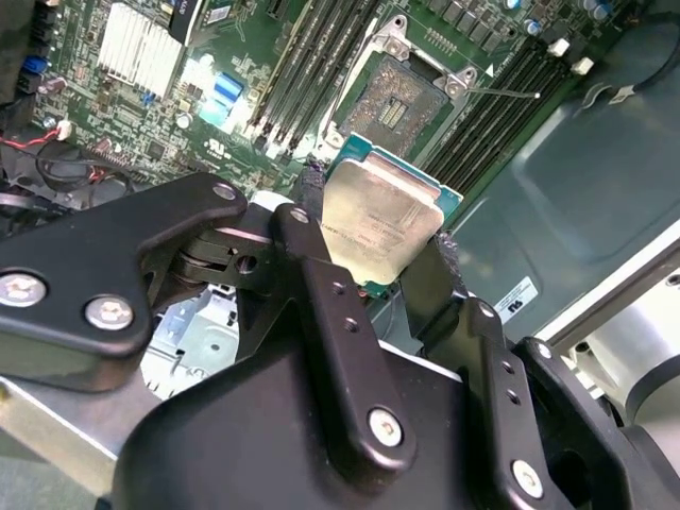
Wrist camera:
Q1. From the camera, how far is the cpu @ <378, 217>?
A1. 5.6 inches

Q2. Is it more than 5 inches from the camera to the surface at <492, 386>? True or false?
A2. False

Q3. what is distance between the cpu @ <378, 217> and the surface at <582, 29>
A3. 8.4 inches

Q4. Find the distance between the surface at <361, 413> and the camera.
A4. 2.4 inches

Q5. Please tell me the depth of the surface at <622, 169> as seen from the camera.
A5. 8.3 inches

